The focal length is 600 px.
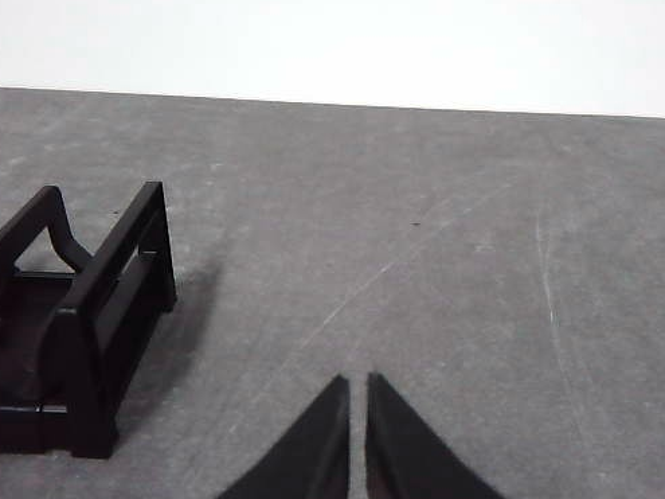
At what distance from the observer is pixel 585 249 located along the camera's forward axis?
0.437 metres

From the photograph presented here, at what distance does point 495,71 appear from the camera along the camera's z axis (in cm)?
69.3

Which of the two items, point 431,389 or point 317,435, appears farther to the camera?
point 431,389

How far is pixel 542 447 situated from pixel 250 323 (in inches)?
6.61

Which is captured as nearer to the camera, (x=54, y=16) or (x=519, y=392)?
(x=519, y=392)

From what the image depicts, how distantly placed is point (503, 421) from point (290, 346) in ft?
0.386

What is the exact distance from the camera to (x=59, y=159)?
538 millimetres

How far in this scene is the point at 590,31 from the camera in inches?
26.27

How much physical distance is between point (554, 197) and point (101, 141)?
0.414 meters

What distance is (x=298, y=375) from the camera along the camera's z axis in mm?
313

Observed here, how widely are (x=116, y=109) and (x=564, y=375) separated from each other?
0.533 meters

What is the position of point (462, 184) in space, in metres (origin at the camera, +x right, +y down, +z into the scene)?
(0.114, -0.057, 0.528)

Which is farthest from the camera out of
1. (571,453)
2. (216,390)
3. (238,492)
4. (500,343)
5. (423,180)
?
(423,180)

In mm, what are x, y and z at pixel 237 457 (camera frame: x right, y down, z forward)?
(-42, 91, 268)

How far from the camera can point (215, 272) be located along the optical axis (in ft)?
1.293

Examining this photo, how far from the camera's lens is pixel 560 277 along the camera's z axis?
0.403m

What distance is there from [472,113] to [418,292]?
1.271 feet

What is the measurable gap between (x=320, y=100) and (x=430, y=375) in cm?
47.2

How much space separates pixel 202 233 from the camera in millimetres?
437

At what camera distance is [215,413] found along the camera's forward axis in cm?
29.0

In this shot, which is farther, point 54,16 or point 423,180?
point 54,16

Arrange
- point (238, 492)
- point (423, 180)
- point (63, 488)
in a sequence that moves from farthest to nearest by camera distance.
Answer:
1. point (423, 180)
2. point (63, 488)
3. point (238, 492)

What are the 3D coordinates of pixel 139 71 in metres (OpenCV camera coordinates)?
(-0.221, -0.204, 0.706)
